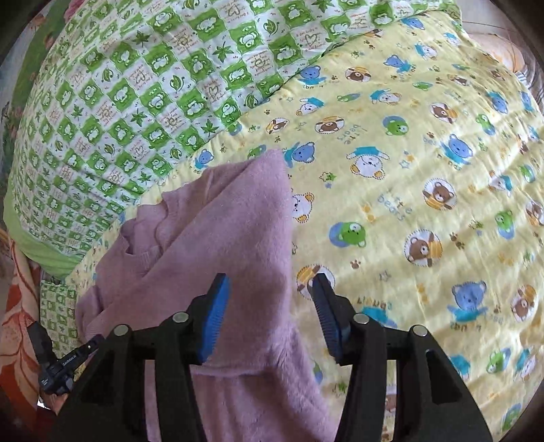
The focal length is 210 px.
Prompt: What is the direct line distance between the spot at pixel x=213, y=189 and the blanket at x=424, y=169?
Response: 8.6 inches.

Prompt: Checking: how far is the spot at pixel x=213, y=189 from my camera right now?
Response: 9.1 inches.

Prompt: Estimate how far from the lens the blanket at x=424, y=169 is.
Response: 5.4 inches.

Prompt: Please verify whether the lens is less than 30 inches from the spot at pixel x=146, y=167. True or false?
Response: True.

Prompt: In terms of distance to the camera, which is greater: the spot at pixel x=268, y=260 or the spot at pixel x=135, y=261?
Response: The spot at pixel x=135, y=261.

